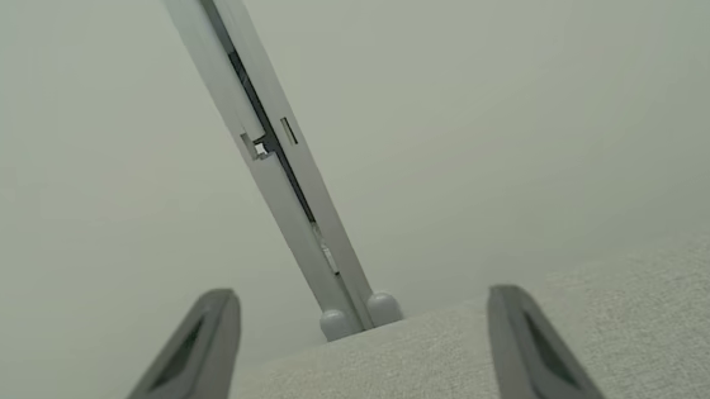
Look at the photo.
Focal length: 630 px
camera-to-spot at [520, 181] distance - 75 cm
the spot at [246, 176] depth estimate - 78 cm
farther-by the spot at [294, 297] vs the spot at [630, 138] - 11 cm
the spot at [246, 176] → the spot at [639, 127] length - 46 cm
the spot at [39, 124] depth - 78 cm
distance camera to the spot at [639, 127] - 71 cm
the spot at [530, 3] depth - 68 cm
